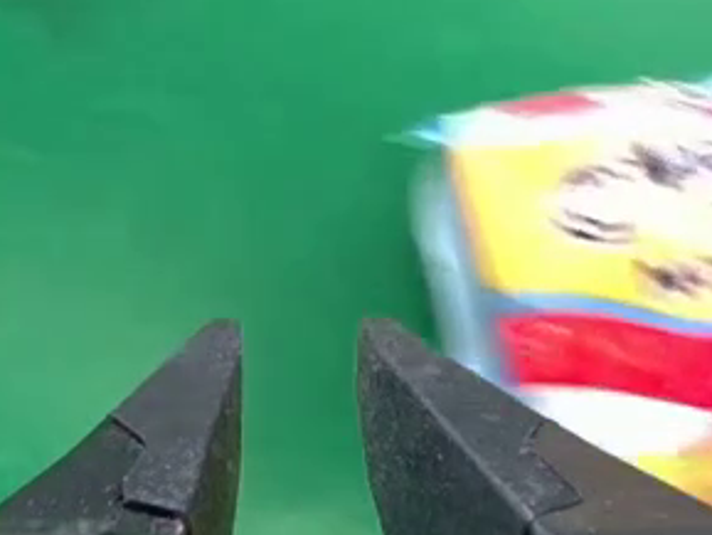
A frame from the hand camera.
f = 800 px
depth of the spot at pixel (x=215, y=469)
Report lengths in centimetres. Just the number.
7.0
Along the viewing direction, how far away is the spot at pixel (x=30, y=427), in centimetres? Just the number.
21.0
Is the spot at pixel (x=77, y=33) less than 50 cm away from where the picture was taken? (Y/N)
Y
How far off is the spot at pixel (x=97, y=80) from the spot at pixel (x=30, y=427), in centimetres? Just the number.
9.9
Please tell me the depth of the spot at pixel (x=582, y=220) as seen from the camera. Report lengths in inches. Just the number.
6.8
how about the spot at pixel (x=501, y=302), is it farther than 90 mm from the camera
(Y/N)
Y
